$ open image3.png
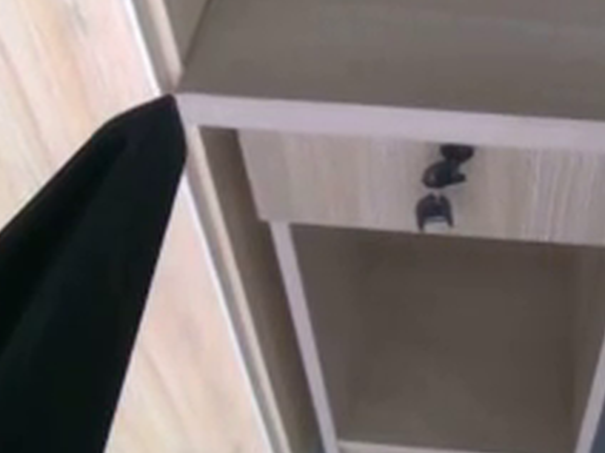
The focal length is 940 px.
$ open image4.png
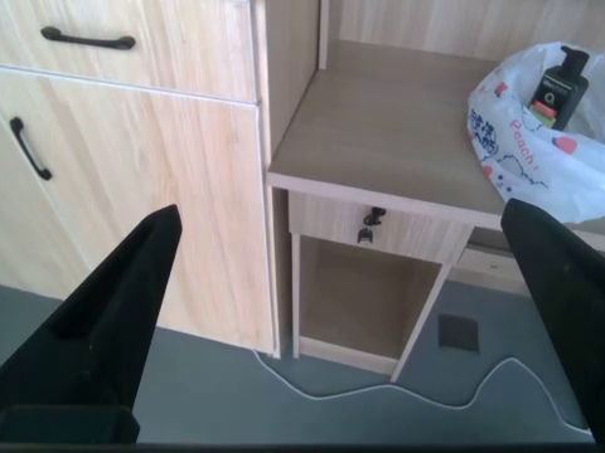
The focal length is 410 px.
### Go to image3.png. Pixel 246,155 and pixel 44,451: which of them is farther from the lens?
Pixel 246,155.

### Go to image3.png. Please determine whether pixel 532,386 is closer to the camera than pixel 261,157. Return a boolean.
False

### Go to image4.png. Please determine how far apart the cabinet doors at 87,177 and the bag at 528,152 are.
~63.5 centimetres

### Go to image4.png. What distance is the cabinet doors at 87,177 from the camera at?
65.5 centimetres from the camera.

